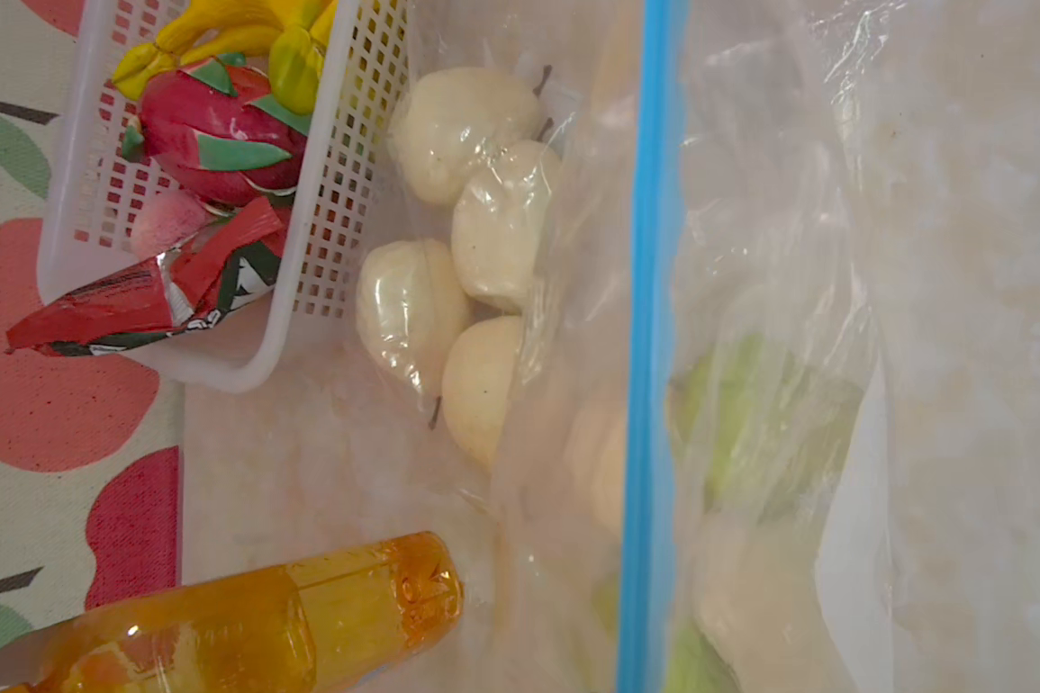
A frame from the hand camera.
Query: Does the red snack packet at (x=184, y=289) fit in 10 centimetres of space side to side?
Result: yes
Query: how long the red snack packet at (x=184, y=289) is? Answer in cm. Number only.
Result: 13.0
